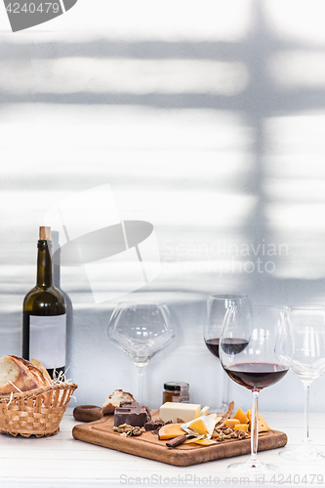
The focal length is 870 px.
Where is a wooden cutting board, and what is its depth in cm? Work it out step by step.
Location: (170, 454)
Edges: (72, 434), (285, 444)
Apparent size = √((285 - 72)² + (444 - 434)²) = 213 px
True size ≈ 30.2 cm
Distance from the camera = focal length · true size / apparent size = 870 · 30.2 / 213 = 123.4 cm
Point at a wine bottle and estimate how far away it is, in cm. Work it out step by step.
Location: (44, 314)
Edges: (42, 226), (50, 375)
Apparent size = √((50 - 42)² + (375 - 226)²) = 149 px
True size ≈ 24.5 cm
Distance from the camera = focal length · true size / apparent size = 870 · 24.5 / 149 = 143.1 cm
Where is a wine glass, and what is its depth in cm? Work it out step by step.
Location: (255, 362)
Edges: (253, 473), (257, 305)
Apparent size = √((257 - 253)² + (473 - 305)²) = 168 px
True size ≈ 22.8 cm
Distance from the camera = focal length · true size / apparent size = 870 · 22.8 / 168 = 118.1 cm
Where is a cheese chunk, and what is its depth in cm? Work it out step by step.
Location: (179, 411)
Edges: (159, 412), (200, 410)
Apparent size = √((200 - 159)² + (412 - 410)²) = 41 px
True size ≈ 6.2 cm
Distance from the camera = focal length · true size / apparent size = 870 · 6.2 / 41 = 131.6 cm
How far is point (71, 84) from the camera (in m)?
1.522
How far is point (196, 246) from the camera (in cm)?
151.0
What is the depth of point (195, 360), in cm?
150.8
